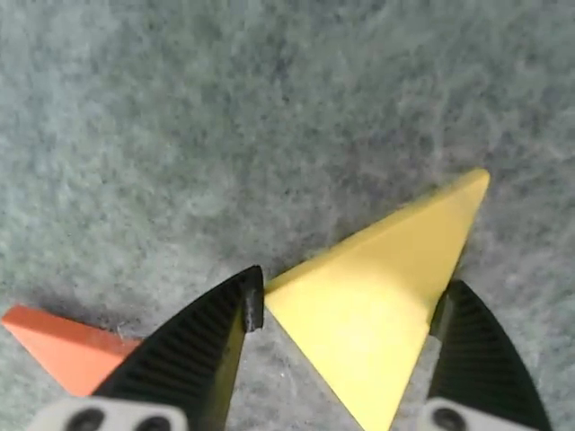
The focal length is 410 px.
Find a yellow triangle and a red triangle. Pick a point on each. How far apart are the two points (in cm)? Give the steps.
Yellow triangle: pixel (356, 305), depth ≈ 11.8 cm
Red triangle: pixel (76, 352), depth ≈ 13.1 cm
Difference in the image plane ≈ 8.9 cm
Depth difference = 13.1 − 11.8 = 1.3 cm
Distance = √(difference in the image plane² + depth difference²) = √(8.9² + 1.3²) = 9.0 cm
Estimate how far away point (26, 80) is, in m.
0.109
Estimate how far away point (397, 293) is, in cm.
11.5
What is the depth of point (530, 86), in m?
0.096
